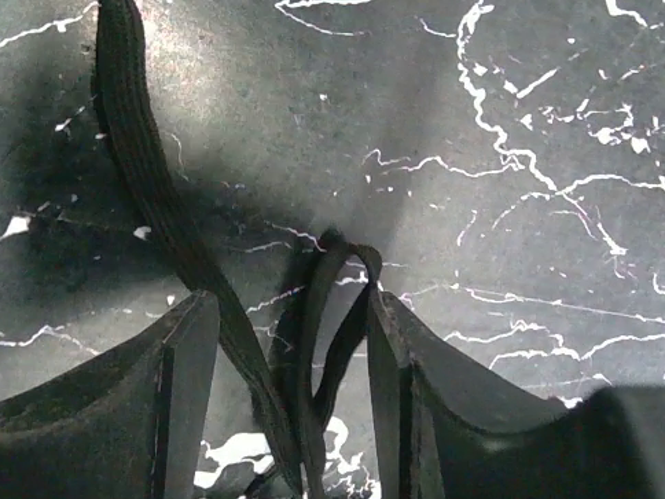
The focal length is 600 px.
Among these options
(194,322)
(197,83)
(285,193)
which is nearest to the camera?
(194,322)

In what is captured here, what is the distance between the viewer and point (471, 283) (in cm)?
21.6

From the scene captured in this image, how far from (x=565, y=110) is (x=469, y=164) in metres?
0.04

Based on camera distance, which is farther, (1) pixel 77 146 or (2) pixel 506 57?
(2) pixel 506 57

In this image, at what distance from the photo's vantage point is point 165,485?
0.10 meters

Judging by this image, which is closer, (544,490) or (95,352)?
(544,490)

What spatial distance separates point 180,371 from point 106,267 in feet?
0.17

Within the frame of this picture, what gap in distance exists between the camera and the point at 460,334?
0.22 meters

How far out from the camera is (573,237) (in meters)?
0.23

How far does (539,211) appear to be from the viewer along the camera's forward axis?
219mm

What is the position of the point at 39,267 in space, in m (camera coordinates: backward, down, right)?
(-0.141, 0.004, -0.070)

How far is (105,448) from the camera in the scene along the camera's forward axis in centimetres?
7.1

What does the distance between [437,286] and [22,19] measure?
147mm

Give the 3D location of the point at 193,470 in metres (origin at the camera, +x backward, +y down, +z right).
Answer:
(-0.123, 0.046, -0.029)

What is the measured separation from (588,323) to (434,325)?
89 mm

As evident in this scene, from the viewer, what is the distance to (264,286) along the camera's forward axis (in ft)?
0.57

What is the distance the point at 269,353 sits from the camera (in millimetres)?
183

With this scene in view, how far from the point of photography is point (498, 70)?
185 mm

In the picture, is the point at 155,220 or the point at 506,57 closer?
the point at 155,220

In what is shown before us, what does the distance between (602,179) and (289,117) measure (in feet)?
0.45

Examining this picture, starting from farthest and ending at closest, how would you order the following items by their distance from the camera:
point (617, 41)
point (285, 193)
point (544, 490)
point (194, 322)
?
point (617, 41) → point (285, 193) → point (194, 322) → point (544, 490)

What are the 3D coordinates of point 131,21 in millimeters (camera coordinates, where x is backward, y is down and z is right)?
(-129, -51, -45)
